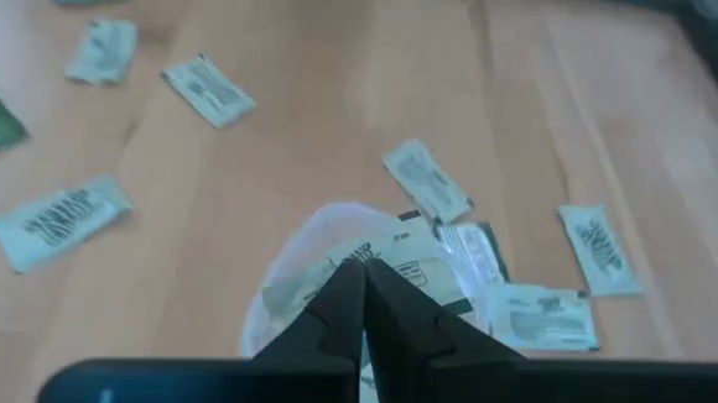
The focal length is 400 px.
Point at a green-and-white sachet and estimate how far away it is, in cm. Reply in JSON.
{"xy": [105, 51], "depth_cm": 27.0}
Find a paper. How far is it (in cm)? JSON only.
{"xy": [430, 186], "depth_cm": 25.3}
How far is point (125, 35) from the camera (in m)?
0.281
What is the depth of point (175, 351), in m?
0.182
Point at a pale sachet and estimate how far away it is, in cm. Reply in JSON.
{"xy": [612, 278], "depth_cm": 23.9}
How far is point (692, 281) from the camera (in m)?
0.248
